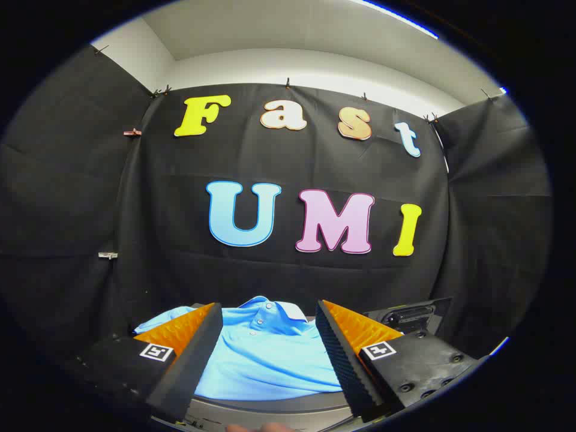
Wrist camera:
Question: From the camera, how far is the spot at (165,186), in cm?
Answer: Around 76.5 centimetres

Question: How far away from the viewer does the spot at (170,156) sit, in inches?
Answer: Around 30.7 inches

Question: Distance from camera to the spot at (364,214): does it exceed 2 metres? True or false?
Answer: False

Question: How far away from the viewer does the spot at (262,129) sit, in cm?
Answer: Around 88.1 centimetres

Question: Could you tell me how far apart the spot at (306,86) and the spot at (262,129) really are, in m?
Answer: Around 0.506 metres

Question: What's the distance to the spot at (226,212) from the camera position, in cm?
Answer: Around 80.9 centimetres

